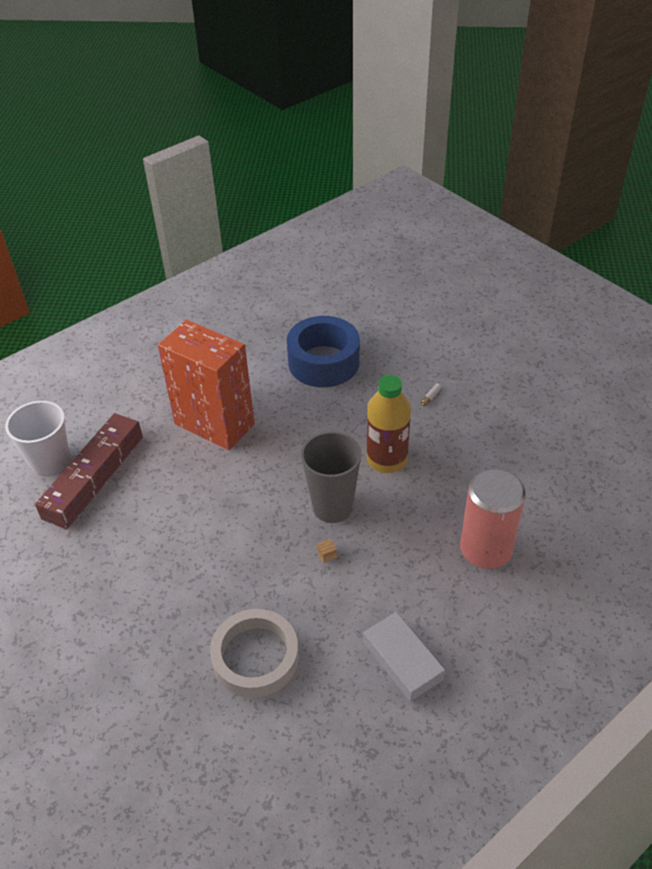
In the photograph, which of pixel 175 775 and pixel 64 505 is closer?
pixel 175 775

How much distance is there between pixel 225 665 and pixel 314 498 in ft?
0.799

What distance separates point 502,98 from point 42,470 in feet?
9.958

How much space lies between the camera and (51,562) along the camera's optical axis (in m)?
1.122

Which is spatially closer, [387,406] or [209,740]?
[209,740]

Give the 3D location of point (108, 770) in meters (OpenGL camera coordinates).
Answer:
(-0.232, -0.359, -0.937)

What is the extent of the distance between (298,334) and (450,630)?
1.705 feet

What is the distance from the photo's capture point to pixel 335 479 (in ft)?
3.520

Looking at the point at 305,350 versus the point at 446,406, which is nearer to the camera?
the point at 446,406

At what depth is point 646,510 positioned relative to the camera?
115.6 centimetres

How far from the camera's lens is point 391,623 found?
102.4cm

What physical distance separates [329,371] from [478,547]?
0.375 meters

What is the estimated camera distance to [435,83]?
6.846 feet

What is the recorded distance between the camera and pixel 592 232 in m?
2.978

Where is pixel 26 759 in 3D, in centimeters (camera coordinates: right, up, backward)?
(-32.3, -35.0, -94.8)

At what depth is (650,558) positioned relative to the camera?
1.104m

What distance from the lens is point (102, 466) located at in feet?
3.896

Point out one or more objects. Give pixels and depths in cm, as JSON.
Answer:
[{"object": "cup", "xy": [331, 460], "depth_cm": 114.6}, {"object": "box", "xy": [403, 656], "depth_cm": 99.5}]
